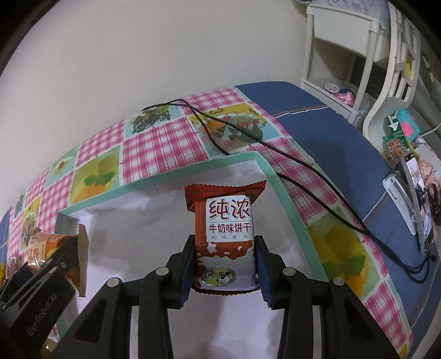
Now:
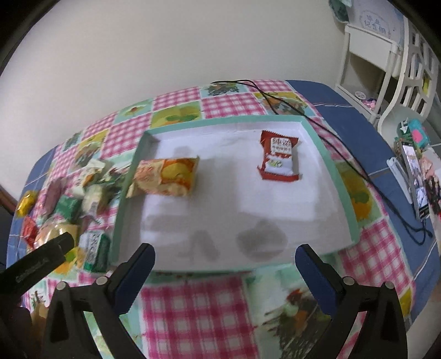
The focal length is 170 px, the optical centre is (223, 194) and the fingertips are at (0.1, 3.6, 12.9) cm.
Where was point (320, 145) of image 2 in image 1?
[284, 198]
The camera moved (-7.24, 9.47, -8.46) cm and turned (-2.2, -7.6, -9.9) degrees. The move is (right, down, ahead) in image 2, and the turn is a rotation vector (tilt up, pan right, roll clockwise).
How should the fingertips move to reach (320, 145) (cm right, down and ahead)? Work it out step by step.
Same point in image 1: (284, 198)
Lens distortion: too large to triangulate
Depth: about 22.9 cm
Right of the camera: about 15.2 cm
Down from the camera: about -7.7 cm
From the fingertips = (right, down, depth) - fingertips = (15.2, -7.7, 22.9) - (0.1, 3.6, 12.9) = (15.1, -11.3, 10.0) cm
Would the fingertips close on that exact spot? no
